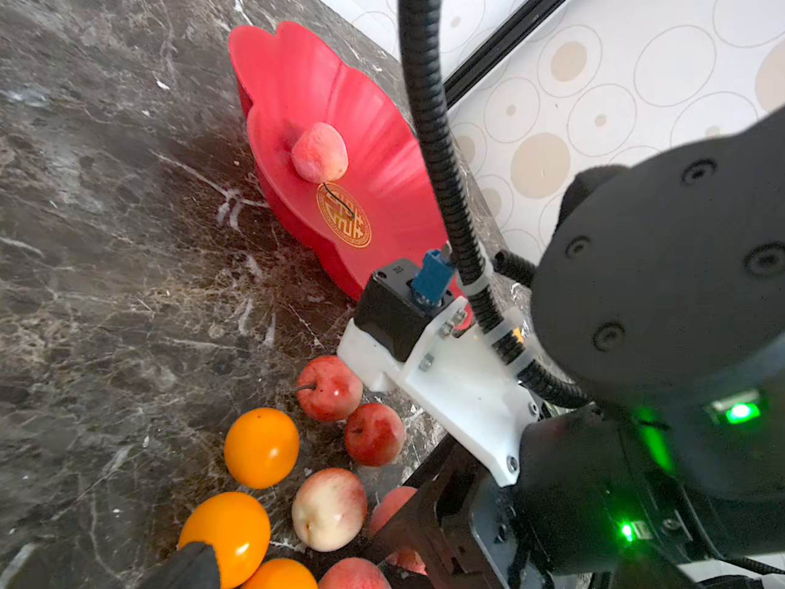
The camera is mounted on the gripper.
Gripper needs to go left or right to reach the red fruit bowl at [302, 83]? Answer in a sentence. The lateral correction needed for the red fruit bowl at [302, 83] is to the left.
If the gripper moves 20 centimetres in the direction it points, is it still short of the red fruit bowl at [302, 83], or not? yes
